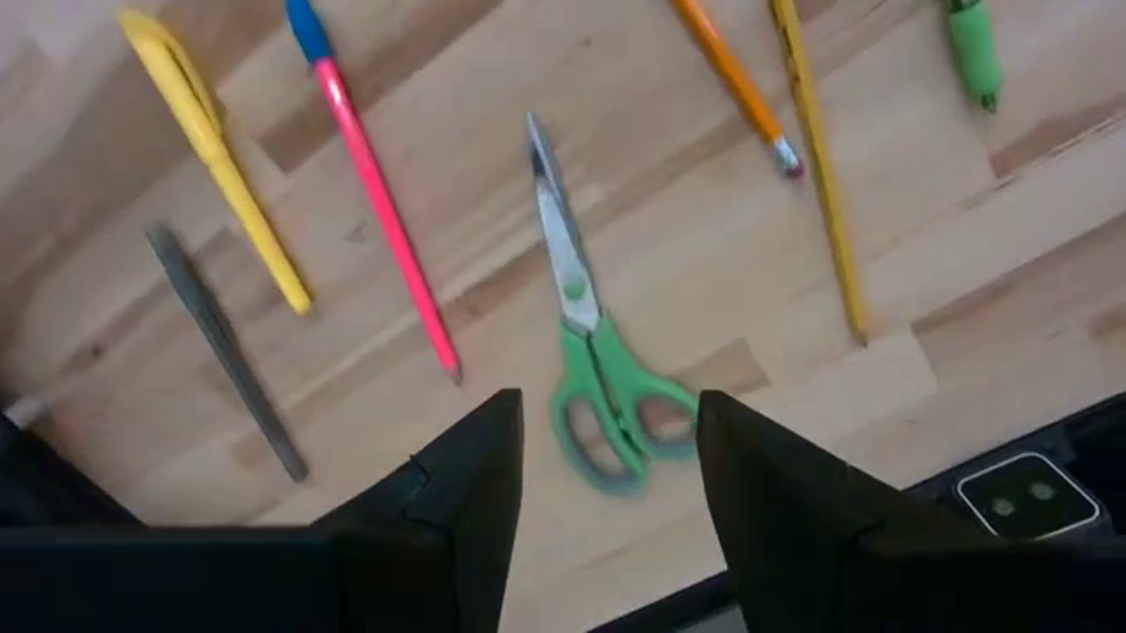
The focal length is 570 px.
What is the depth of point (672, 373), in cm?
28.5
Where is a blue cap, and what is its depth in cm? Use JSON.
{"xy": [310, 32], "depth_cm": 22.1}
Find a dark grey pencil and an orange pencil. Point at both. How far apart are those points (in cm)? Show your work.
Dark grey pencil: at (226, 354), depth ≈ 27.8 cm
Orange pencil: at (738, 80), depth ≈ 22.7 cm
Offset across the image ≈ 26.1 cm
Depth offset = 27.8 - 22.7 = 5.1 cm
Distance = sqrt(offset across the image^2 + depth offset^2) = sqrt(26.1^2 + 5.1^2) = 26.6 cm
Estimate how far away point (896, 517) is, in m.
0.061
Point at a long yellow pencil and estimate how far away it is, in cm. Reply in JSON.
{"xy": [818, 167], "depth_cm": 24.3}
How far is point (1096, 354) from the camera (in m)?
0.279
